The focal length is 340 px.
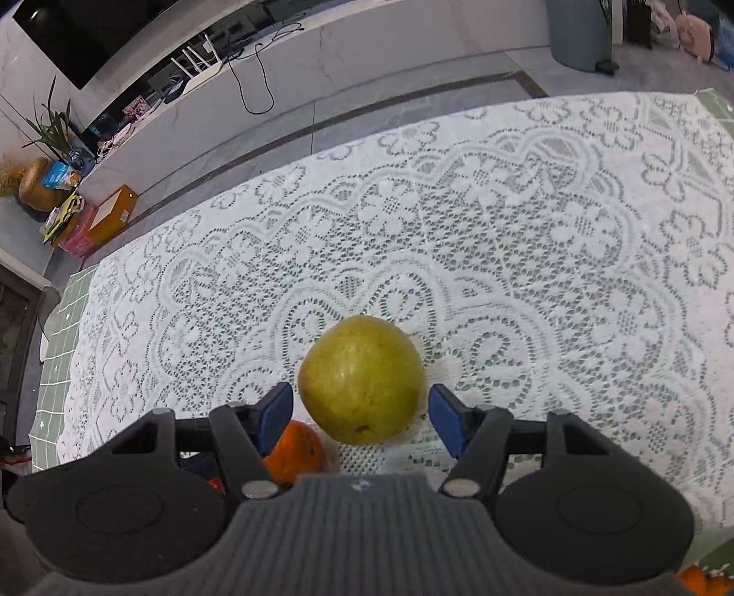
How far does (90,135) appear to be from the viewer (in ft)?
4.391

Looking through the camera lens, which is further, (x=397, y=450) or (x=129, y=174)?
(x=129, y=174)

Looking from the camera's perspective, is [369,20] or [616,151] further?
[369,20]

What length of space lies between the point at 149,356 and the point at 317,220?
218 mm

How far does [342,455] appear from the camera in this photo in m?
0.196

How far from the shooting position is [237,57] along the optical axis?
41.05 inches

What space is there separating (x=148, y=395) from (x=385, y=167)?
310 mm

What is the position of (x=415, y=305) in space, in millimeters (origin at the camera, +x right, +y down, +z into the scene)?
(35, -2, 223)

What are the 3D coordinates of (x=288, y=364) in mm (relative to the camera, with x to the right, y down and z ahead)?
(-52, 39, 239)

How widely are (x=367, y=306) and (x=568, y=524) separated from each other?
7.86 inches

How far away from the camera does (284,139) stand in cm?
115.5

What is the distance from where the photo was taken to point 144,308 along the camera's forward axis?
33.9 cm

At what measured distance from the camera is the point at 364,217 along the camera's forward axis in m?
0.272

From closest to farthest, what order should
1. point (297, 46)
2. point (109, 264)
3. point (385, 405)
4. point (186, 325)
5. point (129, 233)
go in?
point (385, 405) → point (186, 325) → point (109, 264) → point (297, 46) → point (129, 233)

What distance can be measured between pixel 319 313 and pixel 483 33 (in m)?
1.345

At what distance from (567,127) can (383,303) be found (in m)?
0.236

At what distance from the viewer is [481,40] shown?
957 millimetres

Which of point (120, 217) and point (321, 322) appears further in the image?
point (120, 217)

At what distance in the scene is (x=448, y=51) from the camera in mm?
1017

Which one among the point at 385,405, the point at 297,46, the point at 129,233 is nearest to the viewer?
the point at 385,405

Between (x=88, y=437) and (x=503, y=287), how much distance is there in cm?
46.0

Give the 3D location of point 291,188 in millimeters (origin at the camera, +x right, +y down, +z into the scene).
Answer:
(-69, -120, 324)

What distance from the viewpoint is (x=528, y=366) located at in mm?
180
